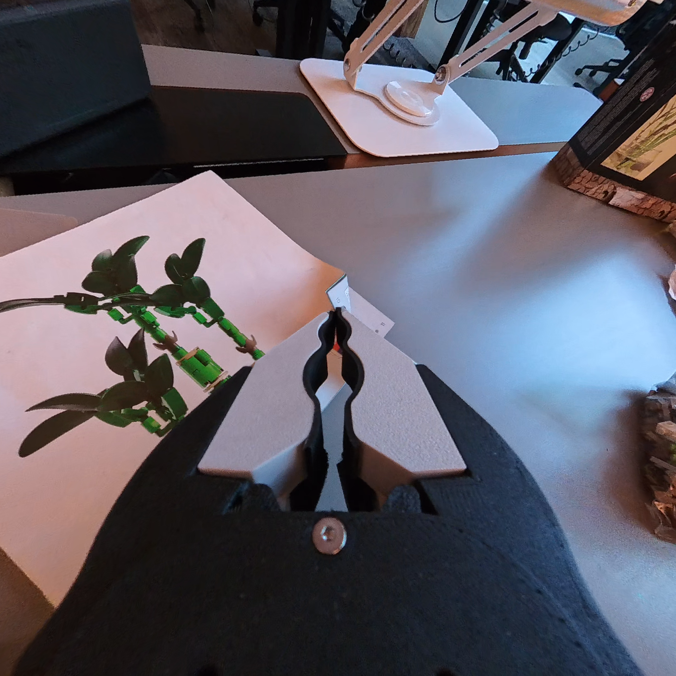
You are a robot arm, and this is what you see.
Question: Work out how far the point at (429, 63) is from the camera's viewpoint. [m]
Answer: About 2.264 m

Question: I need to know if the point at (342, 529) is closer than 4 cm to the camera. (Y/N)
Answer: N

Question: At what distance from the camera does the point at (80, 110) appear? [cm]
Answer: About 19.1 cm

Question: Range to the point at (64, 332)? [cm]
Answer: About 14.1 cm

